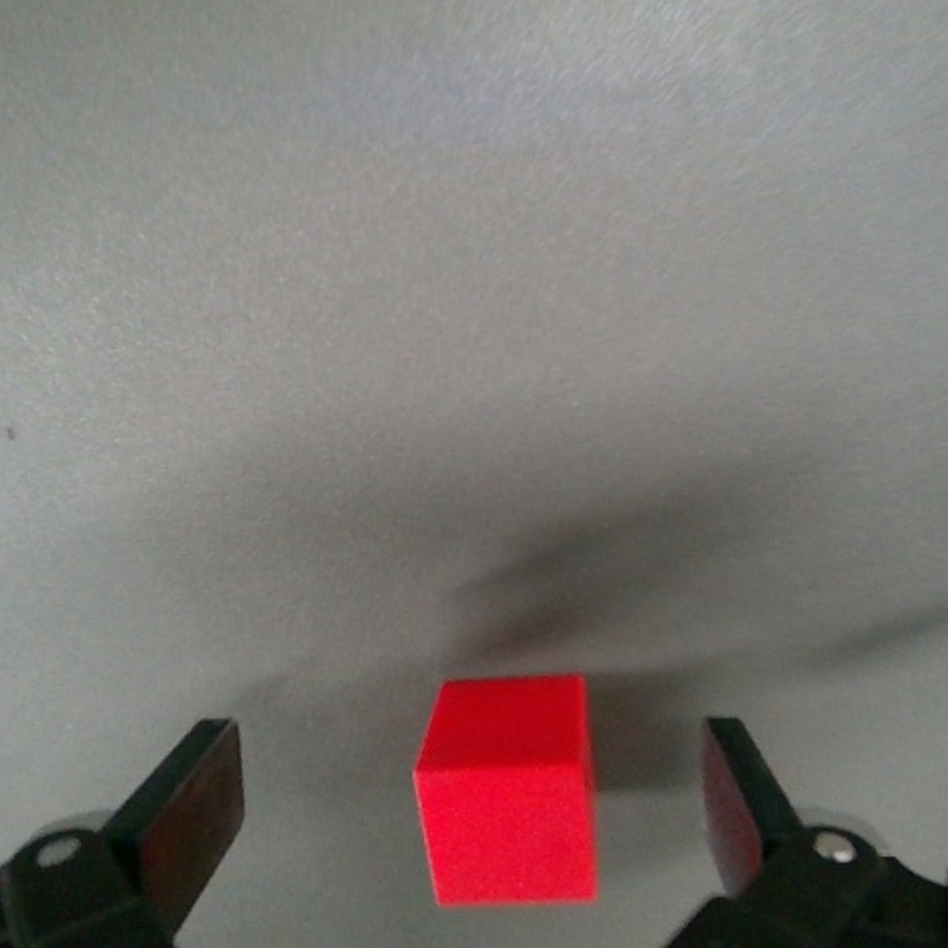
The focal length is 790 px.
Tell me how wide the red cube is. Report lengths in millimetres.
Answer: 34 millimeters.
Find the depth of the red cube. Report lengths in millimetres.
Answer: 148 millimeters.
